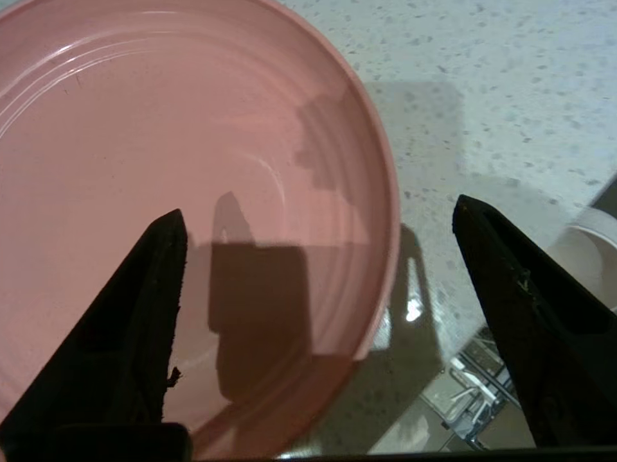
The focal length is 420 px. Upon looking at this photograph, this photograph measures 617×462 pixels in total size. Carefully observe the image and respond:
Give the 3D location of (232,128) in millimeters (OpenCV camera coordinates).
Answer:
(-32, -43, 175)

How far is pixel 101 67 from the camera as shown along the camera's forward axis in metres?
0.179

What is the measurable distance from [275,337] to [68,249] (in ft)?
0.301

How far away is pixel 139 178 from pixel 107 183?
13 millimetres

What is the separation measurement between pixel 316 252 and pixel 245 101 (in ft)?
0.233

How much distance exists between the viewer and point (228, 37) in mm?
176

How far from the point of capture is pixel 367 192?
6.14 inches

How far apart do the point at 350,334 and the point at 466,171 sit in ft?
0.272

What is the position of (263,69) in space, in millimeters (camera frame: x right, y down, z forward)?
(-19, -68, 175)

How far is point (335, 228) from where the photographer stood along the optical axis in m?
0.163

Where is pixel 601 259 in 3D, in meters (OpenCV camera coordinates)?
(0.296, 0.029, 0.430)

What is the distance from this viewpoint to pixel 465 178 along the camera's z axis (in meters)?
0.173

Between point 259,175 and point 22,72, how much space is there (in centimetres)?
11.1

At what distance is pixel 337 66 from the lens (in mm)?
157

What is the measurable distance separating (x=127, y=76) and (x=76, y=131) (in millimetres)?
33

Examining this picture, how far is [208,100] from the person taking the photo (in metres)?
0.176

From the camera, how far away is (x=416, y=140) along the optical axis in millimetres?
177

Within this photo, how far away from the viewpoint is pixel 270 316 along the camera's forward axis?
0.524 ft
